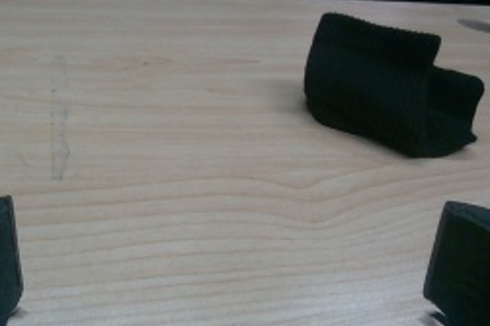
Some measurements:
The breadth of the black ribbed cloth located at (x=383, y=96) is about 6.6 cm.
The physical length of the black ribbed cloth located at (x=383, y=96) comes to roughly 10.7 cm.
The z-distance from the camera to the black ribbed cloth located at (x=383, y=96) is 24.6 cm.
